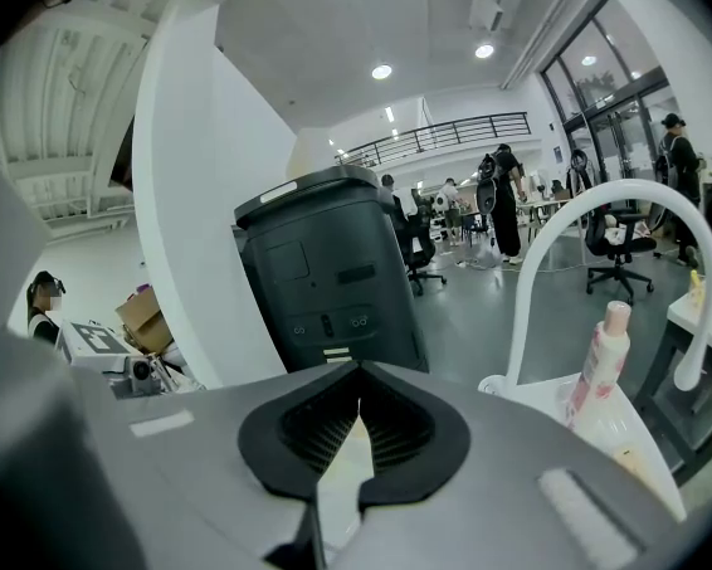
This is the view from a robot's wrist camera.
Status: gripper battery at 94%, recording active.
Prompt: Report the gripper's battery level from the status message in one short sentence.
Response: The gripper's battery is at 94%.

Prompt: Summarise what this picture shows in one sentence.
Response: A fisheye view from a gripper shows a bright indoor workspace with a large dark bin-like unit, a white sink with a curved faucet and a bottle, office chairs, and several people in the background.

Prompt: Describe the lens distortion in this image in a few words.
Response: Strong wide-angle fisheye distortion

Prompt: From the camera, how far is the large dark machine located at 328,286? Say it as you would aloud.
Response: Twenty-four inches.

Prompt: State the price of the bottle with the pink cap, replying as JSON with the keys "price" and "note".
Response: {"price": null, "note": "The price can't be determined from the photo."}

